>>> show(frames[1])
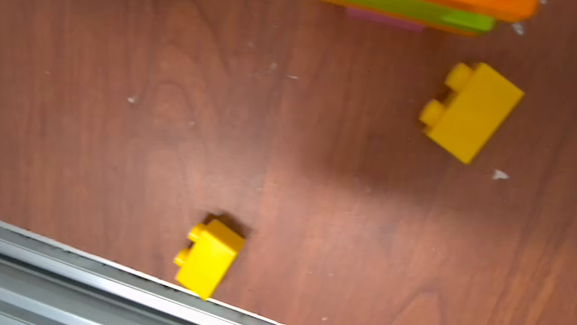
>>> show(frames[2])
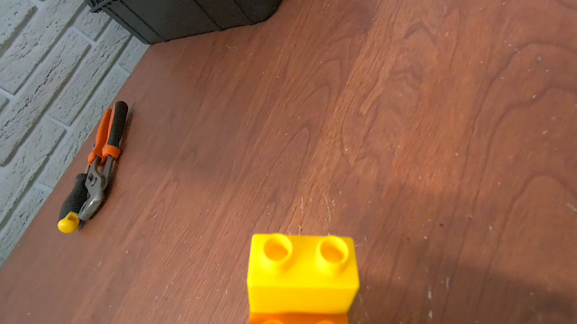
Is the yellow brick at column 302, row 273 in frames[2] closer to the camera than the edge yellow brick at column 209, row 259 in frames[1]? Yes
